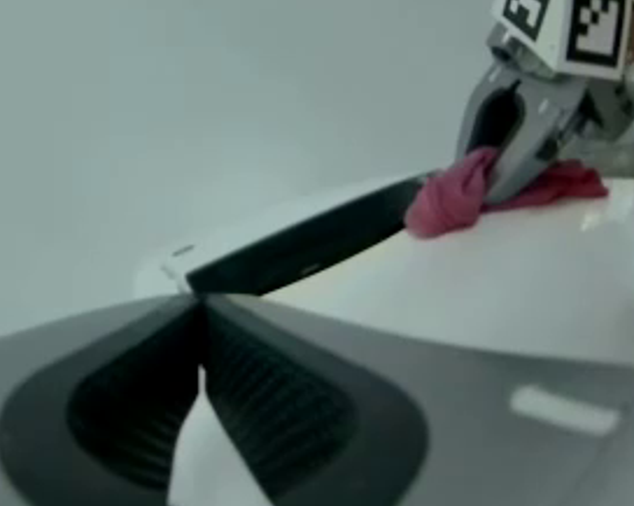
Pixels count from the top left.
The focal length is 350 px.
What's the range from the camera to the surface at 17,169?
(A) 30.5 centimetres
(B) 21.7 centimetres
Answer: A
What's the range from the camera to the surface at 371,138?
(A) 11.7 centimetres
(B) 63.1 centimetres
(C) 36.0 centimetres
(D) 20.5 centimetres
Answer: B
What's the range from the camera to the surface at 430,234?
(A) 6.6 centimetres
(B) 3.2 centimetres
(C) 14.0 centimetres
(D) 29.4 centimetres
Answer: D
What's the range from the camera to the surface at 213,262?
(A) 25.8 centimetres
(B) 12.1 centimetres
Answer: A
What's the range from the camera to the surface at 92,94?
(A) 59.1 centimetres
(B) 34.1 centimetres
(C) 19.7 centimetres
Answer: B
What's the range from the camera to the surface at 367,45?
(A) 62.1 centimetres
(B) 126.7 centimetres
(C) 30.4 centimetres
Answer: A
